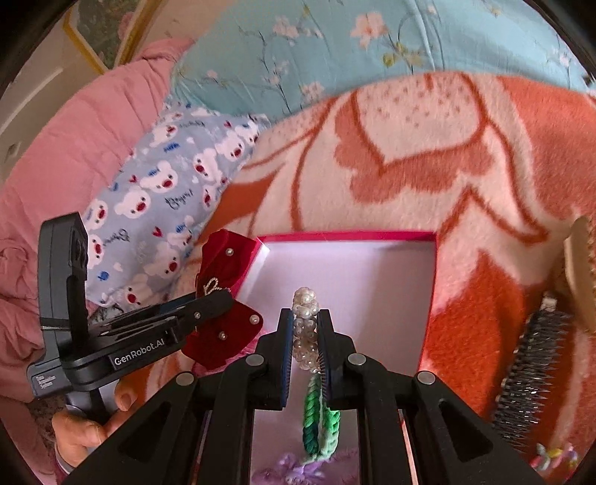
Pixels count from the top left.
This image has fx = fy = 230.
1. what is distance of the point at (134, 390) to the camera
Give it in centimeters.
Estimated at 29.1 cm.
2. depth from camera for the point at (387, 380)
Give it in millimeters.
The depth is 62 mm.
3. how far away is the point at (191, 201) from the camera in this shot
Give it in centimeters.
That's 39.6 cm.
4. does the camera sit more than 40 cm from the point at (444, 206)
nope
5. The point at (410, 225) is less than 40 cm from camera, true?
yep
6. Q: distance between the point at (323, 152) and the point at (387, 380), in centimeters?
My estimate is 34.5 cm.
